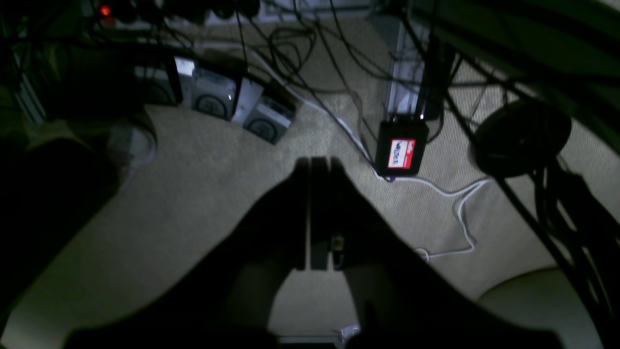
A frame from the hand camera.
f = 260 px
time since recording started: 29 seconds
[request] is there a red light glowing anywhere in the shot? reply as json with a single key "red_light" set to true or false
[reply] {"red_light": true}
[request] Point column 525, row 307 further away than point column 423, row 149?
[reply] yes
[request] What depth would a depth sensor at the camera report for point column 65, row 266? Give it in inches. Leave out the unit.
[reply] 42.8
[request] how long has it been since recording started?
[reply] it's been 29 seconds since recording started.
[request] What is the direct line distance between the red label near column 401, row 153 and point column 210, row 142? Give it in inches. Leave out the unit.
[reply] 19.7
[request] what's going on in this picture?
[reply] it's a dim view of a grayish surface cluttered with tangled dark cables, a thin white cord, some small boxy devices and a black item with a red and white label, with a dark shape in the foreground.
